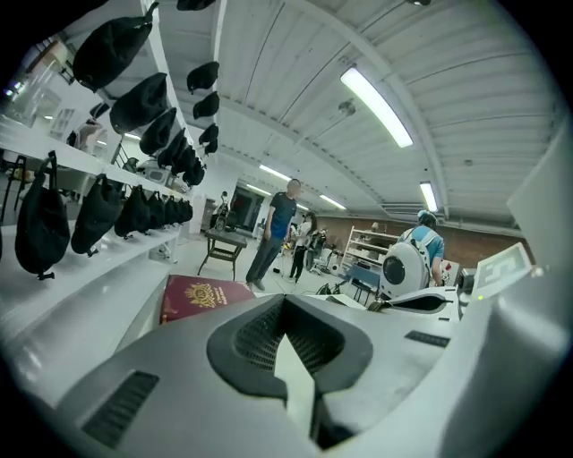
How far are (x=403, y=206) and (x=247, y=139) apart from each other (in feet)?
15.430

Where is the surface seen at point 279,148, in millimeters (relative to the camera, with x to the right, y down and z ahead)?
(-136, -1977, 3082)

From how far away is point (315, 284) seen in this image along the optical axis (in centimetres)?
305.0

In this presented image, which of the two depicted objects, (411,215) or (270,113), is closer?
(270,113)

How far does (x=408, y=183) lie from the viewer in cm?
239.3

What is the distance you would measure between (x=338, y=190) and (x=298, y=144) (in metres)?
2.475

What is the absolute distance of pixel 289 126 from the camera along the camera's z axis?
7.268 feet

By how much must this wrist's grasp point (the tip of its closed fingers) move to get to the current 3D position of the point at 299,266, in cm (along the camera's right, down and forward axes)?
(29.4, 75.4, 270.6)

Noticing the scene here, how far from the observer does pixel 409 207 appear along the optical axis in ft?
10.207

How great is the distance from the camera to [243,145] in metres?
3.320

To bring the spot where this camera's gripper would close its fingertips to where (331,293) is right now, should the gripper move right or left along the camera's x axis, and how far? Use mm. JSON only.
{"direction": "right", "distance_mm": 729}

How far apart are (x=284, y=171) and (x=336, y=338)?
4.561 meters

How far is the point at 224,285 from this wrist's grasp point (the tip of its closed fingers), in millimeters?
299

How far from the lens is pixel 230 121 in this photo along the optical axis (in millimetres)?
2374

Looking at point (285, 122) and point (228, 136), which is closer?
point (285, 122)

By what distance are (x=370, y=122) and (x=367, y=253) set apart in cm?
373.5

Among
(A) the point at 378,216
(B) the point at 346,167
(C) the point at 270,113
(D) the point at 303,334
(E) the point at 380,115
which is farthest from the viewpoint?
(A) the point at 378,216

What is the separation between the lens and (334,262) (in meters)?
4.769

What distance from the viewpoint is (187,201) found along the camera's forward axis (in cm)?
126.5

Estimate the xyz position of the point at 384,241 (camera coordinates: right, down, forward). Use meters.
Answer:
(3.213, 0.443, 3.810)

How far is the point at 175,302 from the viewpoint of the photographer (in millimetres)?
196

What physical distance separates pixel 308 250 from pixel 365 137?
7.834ft

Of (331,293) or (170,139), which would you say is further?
(331,293)

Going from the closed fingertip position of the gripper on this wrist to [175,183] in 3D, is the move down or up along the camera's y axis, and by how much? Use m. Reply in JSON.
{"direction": "up", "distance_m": 0.529}

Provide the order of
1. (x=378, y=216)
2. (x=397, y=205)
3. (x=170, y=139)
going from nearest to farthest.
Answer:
(x=170, y=139) → (x=397, y=205) → (x=378, y=216)

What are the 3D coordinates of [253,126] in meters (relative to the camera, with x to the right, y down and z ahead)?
(-0.665, -2.162, 2.438)

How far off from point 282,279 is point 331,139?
117.72 inches
